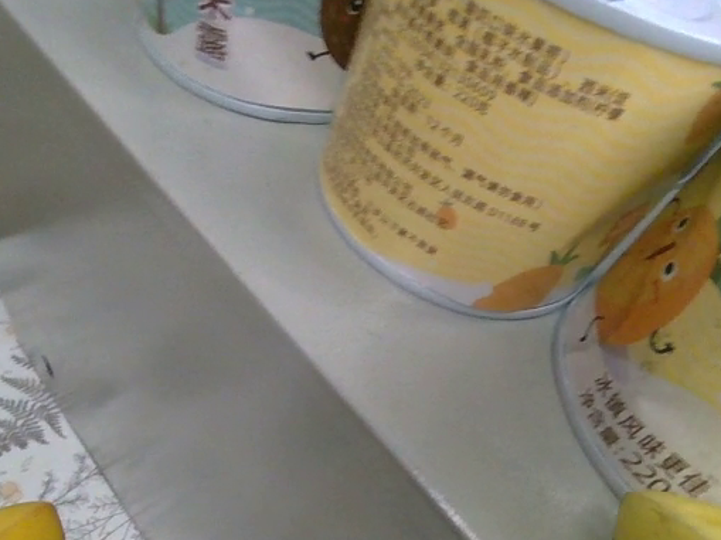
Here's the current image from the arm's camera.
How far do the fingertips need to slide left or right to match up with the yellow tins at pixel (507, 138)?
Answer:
2.7cm right
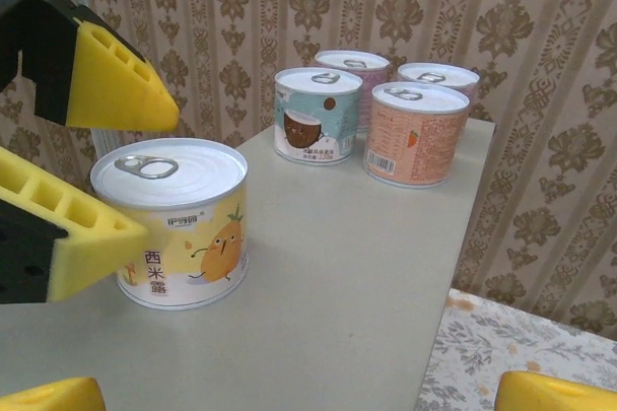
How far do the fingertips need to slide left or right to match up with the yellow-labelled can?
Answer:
5.3cm left
